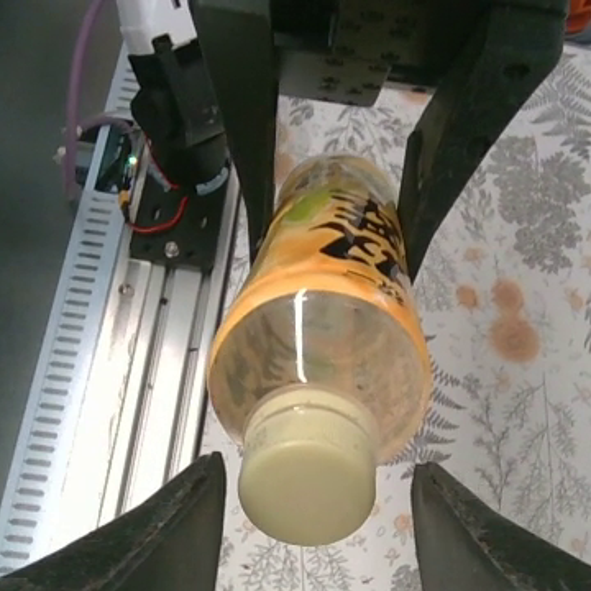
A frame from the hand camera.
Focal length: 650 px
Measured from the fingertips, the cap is 1.6 cm away.
